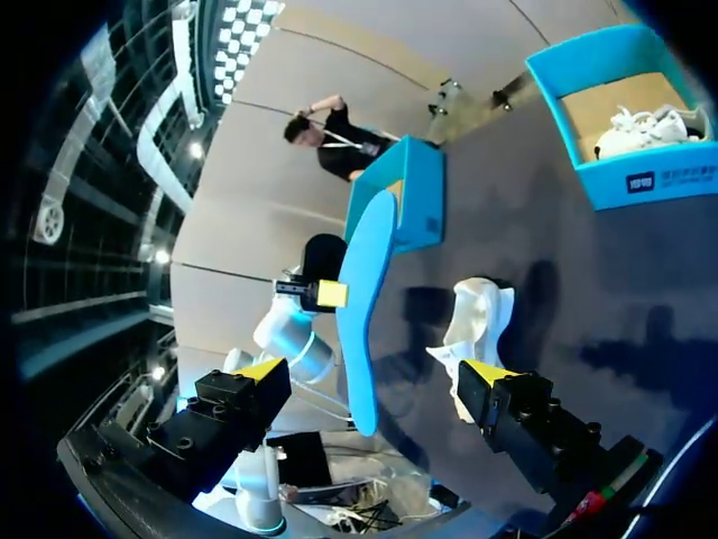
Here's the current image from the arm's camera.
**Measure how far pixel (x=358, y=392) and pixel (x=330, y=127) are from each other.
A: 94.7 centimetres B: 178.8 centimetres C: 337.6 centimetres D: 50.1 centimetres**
B

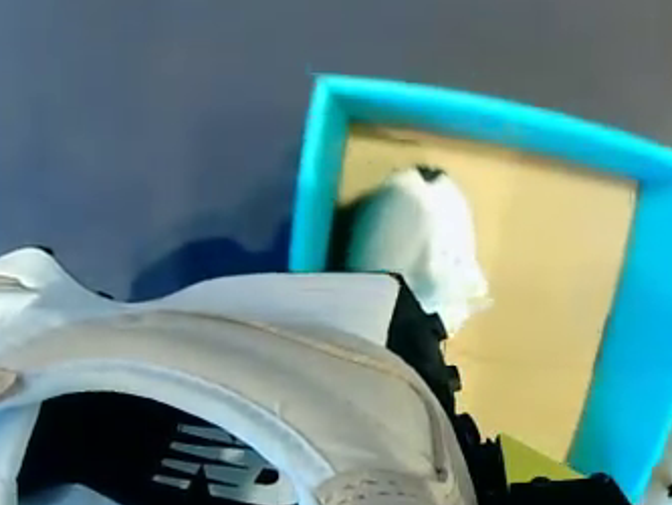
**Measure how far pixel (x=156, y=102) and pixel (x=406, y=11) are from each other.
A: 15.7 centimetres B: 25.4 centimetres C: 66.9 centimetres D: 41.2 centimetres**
B

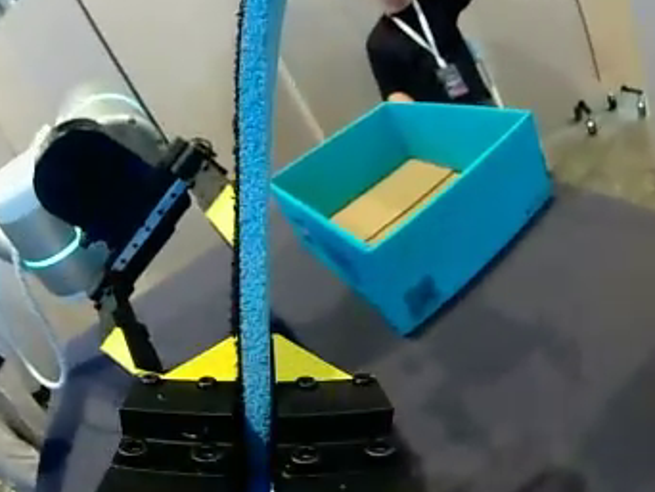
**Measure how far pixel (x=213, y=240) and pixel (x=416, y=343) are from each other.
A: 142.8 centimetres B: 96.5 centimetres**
A

